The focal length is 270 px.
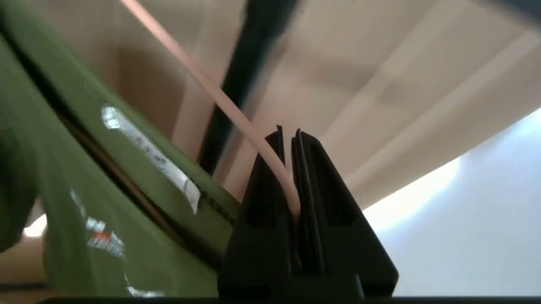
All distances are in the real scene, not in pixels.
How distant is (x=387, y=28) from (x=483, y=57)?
24.1cm

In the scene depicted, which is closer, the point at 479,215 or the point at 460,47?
the point at 460,47

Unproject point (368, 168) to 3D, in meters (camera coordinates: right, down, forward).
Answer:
(0.294, 0.042, 0.821)

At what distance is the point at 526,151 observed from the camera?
2.109ft

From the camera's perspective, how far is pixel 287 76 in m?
0.45

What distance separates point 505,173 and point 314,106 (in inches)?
20.85

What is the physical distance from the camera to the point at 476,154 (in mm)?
717

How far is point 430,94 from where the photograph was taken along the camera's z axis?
0.56m

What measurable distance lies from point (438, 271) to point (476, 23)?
69.1 centimetres

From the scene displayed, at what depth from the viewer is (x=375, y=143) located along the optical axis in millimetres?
708

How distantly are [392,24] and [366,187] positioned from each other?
0.62 m

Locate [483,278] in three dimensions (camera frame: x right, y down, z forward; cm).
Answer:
(56.3, 32.7, 72.2)

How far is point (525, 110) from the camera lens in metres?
0.63

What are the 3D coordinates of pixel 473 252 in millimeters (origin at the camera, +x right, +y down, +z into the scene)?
(549, 265, 736)

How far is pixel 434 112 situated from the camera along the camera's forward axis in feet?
2.03

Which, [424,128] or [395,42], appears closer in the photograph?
[395,42]

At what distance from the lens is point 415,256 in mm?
858

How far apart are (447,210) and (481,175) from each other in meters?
0.14

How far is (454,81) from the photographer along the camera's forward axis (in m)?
0.54

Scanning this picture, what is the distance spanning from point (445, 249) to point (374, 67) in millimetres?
628
